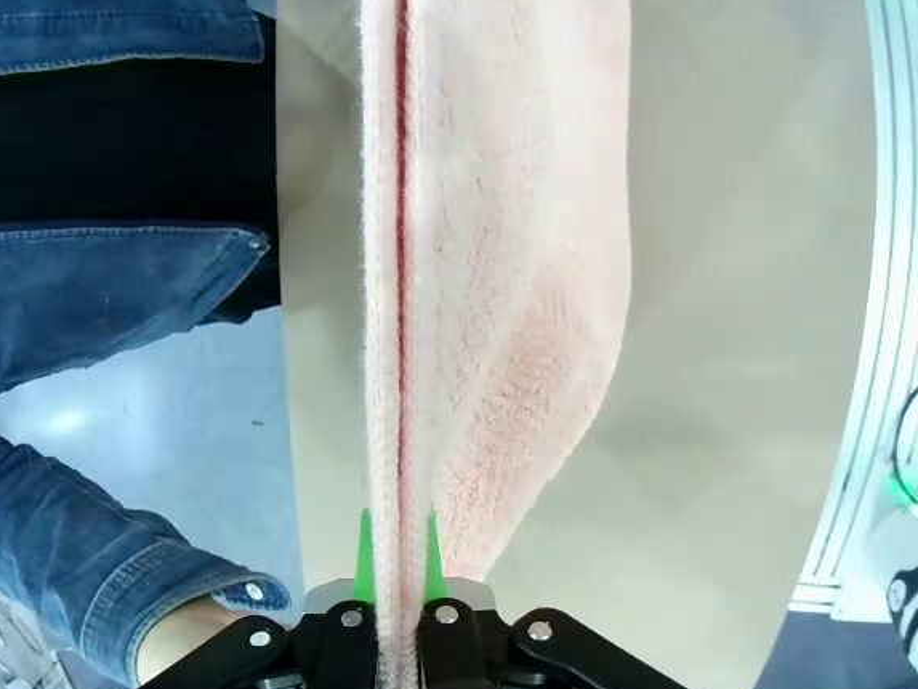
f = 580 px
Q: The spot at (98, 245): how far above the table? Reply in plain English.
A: Its height is 0.239 m.
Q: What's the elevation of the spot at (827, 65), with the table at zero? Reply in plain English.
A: It's 0.000 m up.
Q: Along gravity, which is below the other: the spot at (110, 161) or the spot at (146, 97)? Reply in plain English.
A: The spot at (146, 97) is lower.
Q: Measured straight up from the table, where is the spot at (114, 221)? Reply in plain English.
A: Its height is 0.221 m.
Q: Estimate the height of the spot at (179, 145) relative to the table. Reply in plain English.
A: It's 0.150 m up.
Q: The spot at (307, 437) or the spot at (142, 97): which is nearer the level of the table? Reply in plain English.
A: It's the spot at (307, 437).
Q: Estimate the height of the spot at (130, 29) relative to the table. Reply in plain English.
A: Its height is 0.210 m.
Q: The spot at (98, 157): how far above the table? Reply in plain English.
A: Its height is 0.234 m.
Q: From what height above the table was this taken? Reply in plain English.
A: The camera is at 0.533 m.
